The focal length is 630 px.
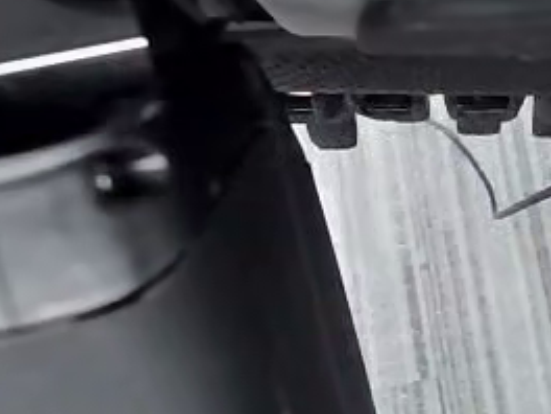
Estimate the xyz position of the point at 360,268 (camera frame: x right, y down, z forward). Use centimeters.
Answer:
(8.4, 6.2, 61.9)

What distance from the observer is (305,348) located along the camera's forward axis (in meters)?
0.07

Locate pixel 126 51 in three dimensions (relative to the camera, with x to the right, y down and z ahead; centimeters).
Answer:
(-1.1, -1.2, 5.2)

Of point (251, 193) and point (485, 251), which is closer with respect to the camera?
point (251, 193)

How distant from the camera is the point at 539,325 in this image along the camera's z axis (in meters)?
0.53

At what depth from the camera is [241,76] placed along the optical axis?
0.221 ft

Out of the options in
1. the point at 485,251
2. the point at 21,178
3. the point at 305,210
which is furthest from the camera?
the point at 485,251

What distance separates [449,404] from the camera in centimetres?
56.2

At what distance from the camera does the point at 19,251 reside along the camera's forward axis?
0.05 metres

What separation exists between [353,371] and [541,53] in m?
0.05

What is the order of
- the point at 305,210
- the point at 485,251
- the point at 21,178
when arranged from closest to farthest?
the point at 21,178, the point at 305,210, the point at 485,251

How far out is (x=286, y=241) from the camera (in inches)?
2.59

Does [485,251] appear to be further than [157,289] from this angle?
Yes

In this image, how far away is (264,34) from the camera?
0.07m

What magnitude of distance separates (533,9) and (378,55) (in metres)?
0.02

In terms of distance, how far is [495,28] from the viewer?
6.0 cm

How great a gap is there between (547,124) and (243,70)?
0.179ft

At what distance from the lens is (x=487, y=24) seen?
0.06m

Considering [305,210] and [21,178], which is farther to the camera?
[305,210]

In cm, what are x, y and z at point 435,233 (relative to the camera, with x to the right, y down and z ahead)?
(15.3, 2.6, 58.7)
